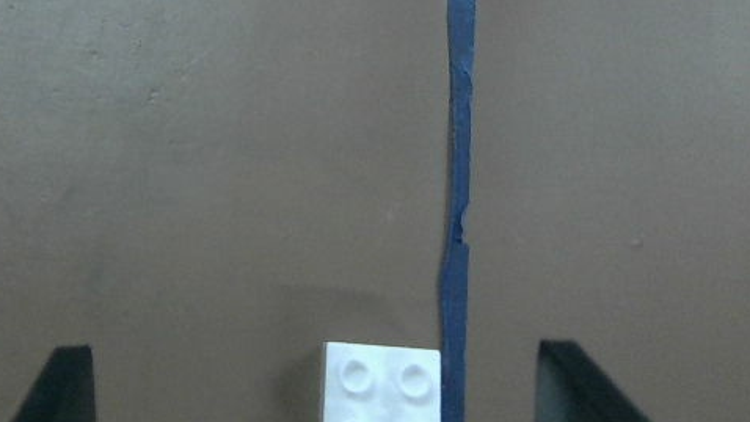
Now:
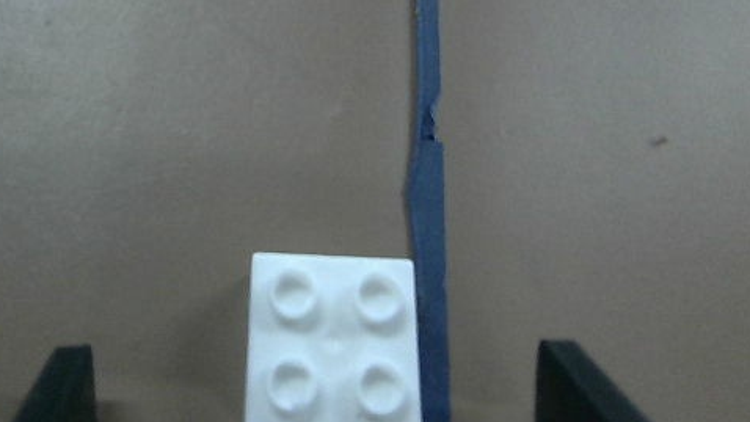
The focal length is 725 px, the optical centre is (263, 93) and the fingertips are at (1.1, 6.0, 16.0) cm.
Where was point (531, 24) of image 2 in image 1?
[544, 144]
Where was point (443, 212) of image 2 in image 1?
[466, 302]
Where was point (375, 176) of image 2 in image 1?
[416, 272]
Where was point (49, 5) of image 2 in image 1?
[171, 127]
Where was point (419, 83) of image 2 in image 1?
[453, 196]
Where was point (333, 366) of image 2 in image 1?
out of view
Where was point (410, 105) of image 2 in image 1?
[445, 214]
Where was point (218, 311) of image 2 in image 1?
[301, 371]
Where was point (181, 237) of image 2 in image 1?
[273, 315]
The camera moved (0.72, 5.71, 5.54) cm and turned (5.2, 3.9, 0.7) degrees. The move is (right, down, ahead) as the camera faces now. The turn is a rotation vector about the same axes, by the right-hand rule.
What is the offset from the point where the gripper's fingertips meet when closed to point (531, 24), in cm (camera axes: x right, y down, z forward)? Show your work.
Match in image 1: (544, 144)
Lens distortion: small
Corrected for the turn = (544, 144) rotated by (-5.2, -3.9, -0.7) degrees = (492, 206)
Shift in y = 206 - 24 = 182 px
Pixels from centre = 206 - 93 = 113 px
Depth = (focal length * move down - pixels from centre * move ahead) / shift = (725 * 5.71 - 113 * 5.54) / 182 = (4139.75 - 626.02) / 182 = 3513.73 / 182 = 19.3 cm
Right of the camera = (x - centre x) * depth / focal length = (531 - 263) * 19.3 / 725 = 7.1 cm
Down from the camera = (y - centre y) * depth / focal length = (24 - 93) * 19.3 / 725 = -1.8 cm
From the fingertips = (right, down, depth) - fingertips = (7.1, -1.8, 19.3) - (1.1, 6.0, 16.0) = (6.0, -7.8, 3.3) cm
Would closing now pinch that exact spot? no
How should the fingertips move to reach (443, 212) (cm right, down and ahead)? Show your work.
Match in image 1: (466, 302)
Lens distortion: small
Corrected for the turn = (466, 302) rotated by (-5.2, -3.9, -0.7) degrees = (422, 369)
Shift in y = 369 - 212 = 157 px
Pixels from centre = 369 - 93 = 276 px
Depth = (focal length * move down - pixels from centre * move ahead) / shift = (725 * 5.71 - 276 * 5.54) / 157 = (4139.75 - 1529.04) / 157 = 2610.71 / 157 = 16.6 cm
Right of the camera = (x - centre x) * depth / focal length = (443 - 263) * 16.6 / 725 = 4.1 cm
Down from the camera = (y - centre y) * depth / focal length = (212 - 93) * 16.6 / 725 = 2.7 cm
From the fingertips = (right, down, depth) - fingertips = (4.1, 2.7, 16.6) - (1.1, 6.0, 16.0) = (3.0, -3.3, 0.6) cm
Would closing now pinch that exact spot? no
